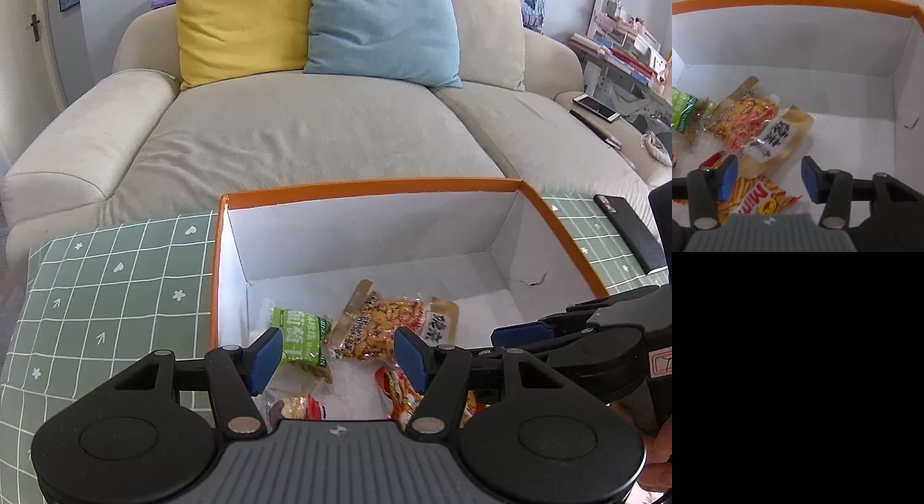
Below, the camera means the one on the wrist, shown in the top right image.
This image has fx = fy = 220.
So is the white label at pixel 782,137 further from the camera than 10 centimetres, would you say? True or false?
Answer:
True.
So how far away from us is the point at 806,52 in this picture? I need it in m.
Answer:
0.228
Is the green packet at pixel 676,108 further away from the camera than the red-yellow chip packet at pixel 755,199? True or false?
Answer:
True.
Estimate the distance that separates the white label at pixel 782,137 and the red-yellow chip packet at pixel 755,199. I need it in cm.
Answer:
6.3
